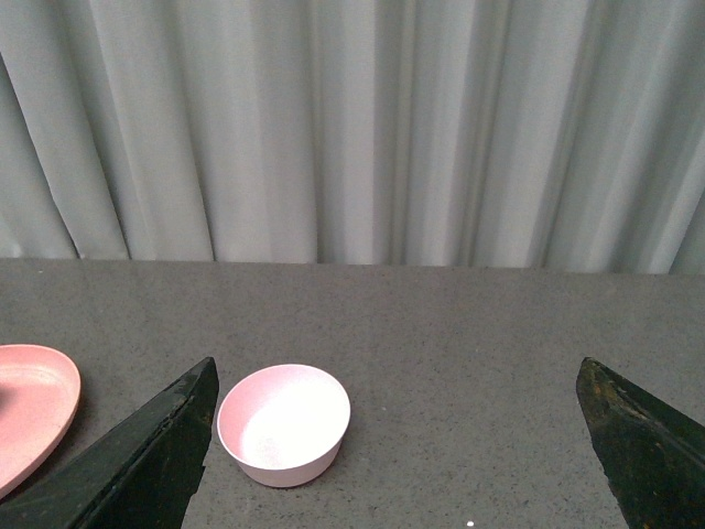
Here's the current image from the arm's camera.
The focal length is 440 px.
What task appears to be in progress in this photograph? A gripper with its fingers apart appears to be positioned for handling the tableware on the surface.
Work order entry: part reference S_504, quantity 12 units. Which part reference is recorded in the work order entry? S_504
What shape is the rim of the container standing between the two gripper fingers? Round
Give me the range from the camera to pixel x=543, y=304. 0.628 metres
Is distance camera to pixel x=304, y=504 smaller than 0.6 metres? yes
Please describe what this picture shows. The picture shows two dark gripper fingers over a speckled grey surface holding a pink bowl and part of a pink dish, with a pale grey curtain behind.
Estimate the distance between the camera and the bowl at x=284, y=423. 0.448 metres
